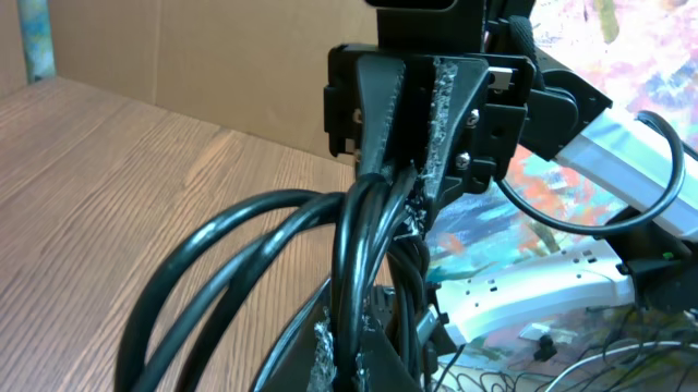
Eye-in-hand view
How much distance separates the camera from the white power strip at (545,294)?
38.4 centimeters
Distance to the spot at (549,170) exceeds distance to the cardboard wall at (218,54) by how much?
22.1 centimeters
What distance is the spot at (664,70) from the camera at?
82.7 centimeters
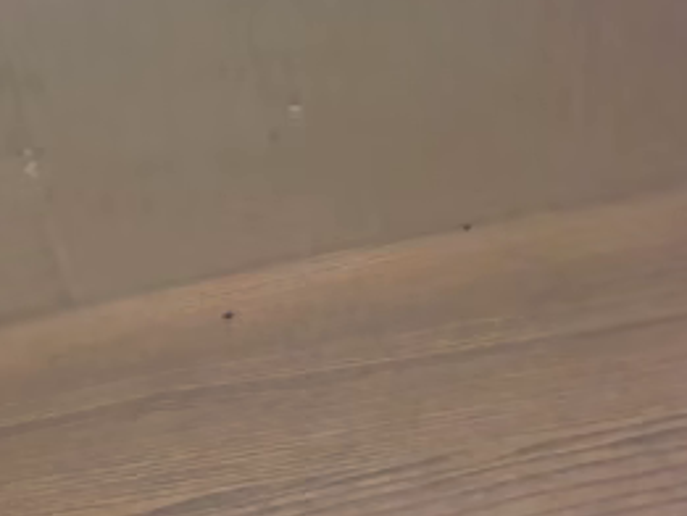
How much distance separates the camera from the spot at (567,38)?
59.3 centimeters
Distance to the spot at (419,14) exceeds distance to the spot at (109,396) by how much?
7.9 centimeters
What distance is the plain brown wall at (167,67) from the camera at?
57.5 centimeters
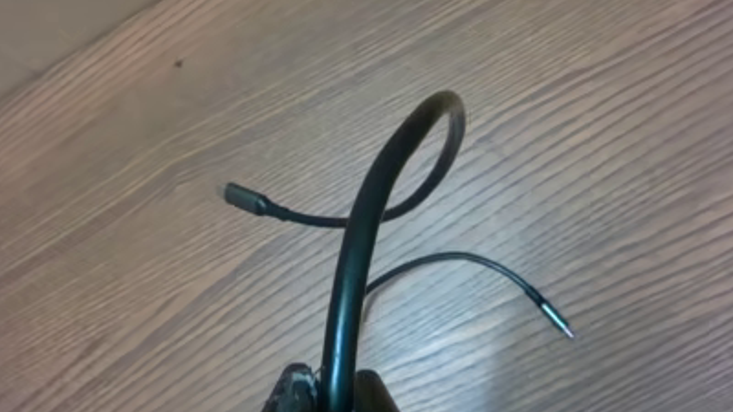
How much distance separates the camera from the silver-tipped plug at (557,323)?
41.6 centimeters
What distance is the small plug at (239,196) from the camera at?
47.9 centimeters
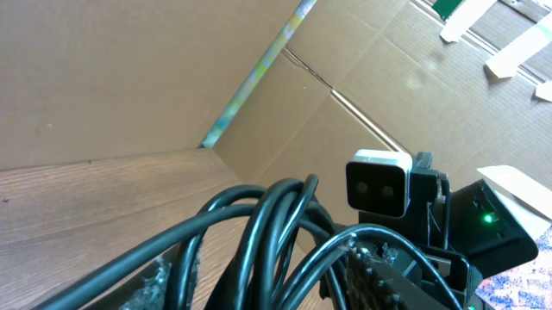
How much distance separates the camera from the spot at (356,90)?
79.1 centimeters
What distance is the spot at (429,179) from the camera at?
17.9 centimeters
